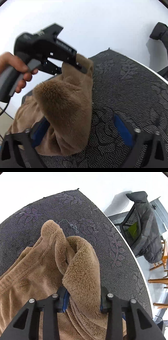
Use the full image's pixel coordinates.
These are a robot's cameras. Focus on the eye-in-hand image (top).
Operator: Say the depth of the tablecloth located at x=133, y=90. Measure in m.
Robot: About 0.173 m.
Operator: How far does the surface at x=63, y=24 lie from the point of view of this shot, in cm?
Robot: About 43.6 cm.
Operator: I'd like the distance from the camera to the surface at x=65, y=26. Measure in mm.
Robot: About 449 mm.
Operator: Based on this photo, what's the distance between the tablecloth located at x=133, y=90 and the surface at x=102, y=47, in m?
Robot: About 0.494 m.
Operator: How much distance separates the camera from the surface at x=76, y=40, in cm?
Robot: About 52.2 cm.
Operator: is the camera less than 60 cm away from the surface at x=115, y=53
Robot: Yes.
